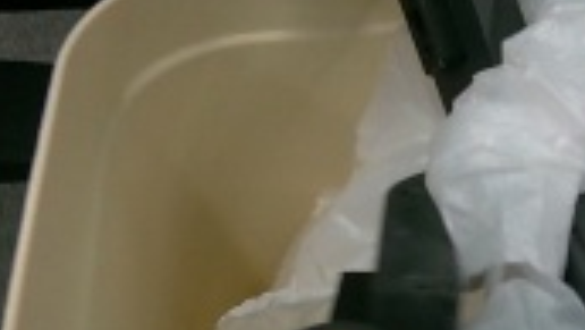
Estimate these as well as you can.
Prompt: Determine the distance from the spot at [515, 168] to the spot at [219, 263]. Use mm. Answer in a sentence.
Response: The 3D distance between the spot at [515, 168] and the spot at [219, 263] comes to 144 millimetres.

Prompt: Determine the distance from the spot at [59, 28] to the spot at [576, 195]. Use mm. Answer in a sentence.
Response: The 3D distance between the spot at [59, 28] and the spot at [576, 195] comes to 1641 millimetres.

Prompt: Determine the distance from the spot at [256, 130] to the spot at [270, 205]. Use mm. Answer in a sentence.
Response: The 3D distance between the spot at [256, 130] and the spot at [270, 205] comes to 28 millimetres.

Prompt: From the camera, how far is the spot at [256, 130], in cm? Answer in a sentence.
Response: The spot at [256, 130] sits 20.8 centimetres from the camera.

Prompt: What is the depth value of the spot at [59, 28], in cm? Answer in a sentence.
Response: Measured from the camera, the spot at [59, 28] is 162.7 centimetres away.

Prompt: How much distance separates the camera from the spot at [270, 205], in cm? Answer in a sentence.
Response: Seen from the camera, the spot at [270, 205] lies at a depth of 22.6 centimetres.

